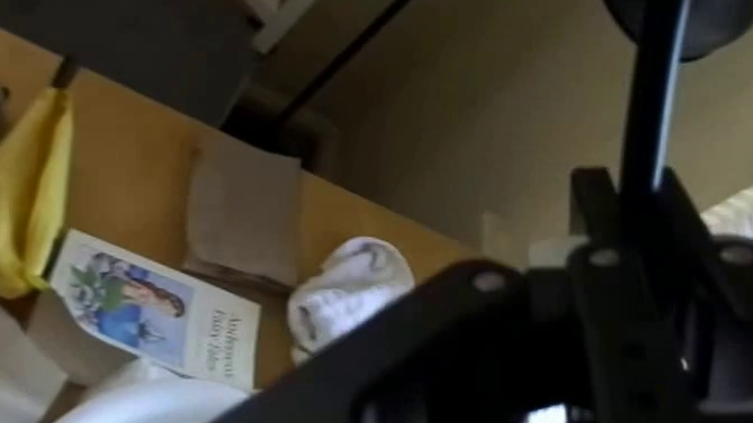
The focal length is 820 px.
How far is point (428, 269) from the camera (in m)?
1.06
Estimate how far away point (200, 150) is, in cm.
91.4
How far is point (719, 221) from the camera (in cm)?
101.6
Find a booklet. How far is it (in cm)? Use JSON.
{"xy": [148, 309], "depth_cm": 75.5}
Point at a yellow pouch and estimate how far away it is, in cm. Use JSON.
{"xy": [14, 189], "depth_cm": 70.8}
